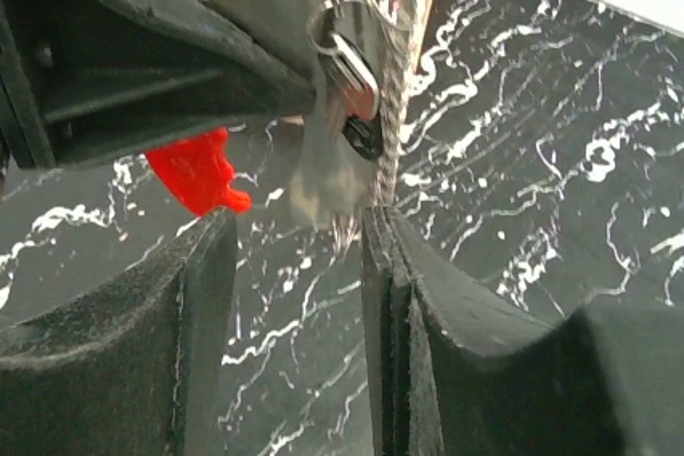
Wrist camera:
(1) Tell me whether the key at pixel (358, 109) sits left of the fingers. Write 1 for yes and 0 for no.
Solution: 0
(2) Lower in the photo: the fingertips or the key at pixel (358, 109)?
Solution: the fingertips
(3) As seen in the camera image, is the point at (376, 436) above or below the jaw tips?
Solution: below
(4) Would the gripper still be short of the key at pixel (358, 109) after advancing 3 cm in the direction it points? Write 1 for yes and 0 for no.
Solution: 1
